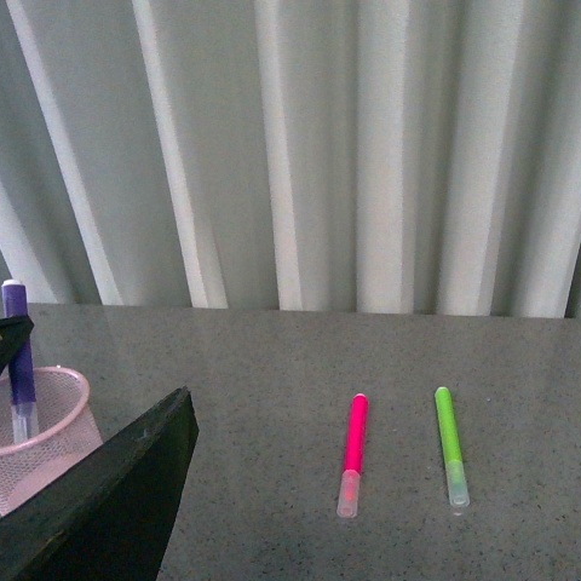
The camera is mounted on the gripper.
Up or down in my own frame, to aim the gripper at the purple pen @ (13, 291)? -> down
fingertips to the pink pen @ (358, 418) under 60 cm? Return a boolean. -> true
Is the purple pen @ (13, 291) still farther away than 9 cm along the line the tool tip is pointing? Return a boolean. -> true
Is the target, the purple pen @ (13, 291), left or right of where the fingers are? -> left
